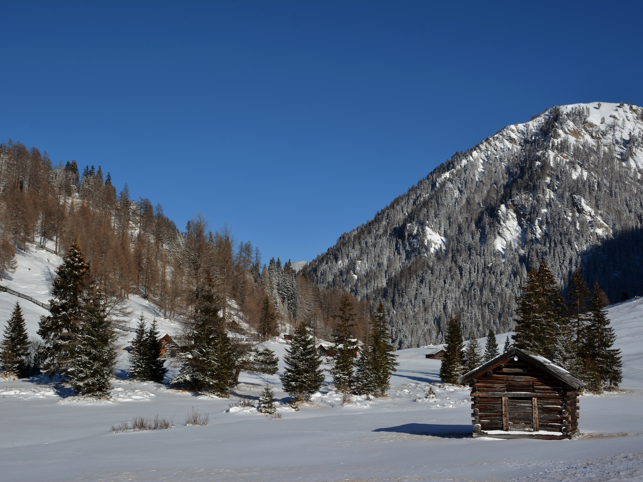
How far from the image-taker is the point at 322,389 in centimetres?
4439

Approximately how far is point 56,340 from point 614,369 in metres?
52.9

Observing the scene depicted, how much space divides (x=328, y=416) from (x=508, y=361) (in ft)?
47.3

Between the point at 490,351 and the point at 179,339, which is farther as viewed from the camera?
the point at 490,351

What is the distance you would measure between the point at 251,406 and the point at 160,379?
14.4 m

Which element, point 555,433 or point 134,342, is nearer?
point 555,433

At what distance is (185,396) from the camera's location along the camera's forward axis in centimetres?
3563

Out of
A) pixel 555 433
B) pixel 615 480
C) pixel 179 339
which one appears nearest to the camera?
pixel 615 480

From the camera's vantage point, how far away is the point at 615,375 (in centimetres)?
4665

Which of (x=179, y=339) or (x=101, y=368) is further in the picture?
(x=179, y=339)

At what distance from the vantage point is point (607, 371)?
154 feet

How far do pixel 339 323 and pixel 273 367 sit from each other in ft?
52.3

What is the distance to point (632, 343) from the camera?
69890 mm

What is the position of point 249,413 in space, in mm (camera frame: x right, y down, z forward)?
(-4468, 10790, 29005)

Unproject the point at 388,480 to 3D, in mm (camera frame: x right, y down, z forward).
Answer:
(1668, 5930, 11402)

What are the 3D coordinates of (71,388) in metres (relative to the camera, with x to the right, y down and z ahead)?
(-18.62, 10.99, 34.86)

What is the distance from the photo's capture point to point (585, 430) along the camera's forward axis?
20.3 meters

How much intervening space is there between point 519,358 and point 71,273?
110 ft

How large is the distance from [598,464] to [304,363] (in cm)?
2741

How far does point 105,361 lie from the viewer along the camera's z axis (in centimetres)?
3205

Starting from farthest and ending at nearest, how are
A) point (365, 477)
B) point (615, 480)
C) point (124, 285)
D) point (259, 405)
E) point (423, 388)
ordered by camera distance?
1. point (124, 285)
2. point (423, 388)
3. point (259, 405)
4. point (365, 477)
5. point (615, 480)

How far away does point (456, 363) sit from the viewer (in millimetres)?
53861

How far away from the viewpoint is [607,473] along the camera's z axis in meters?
9.95
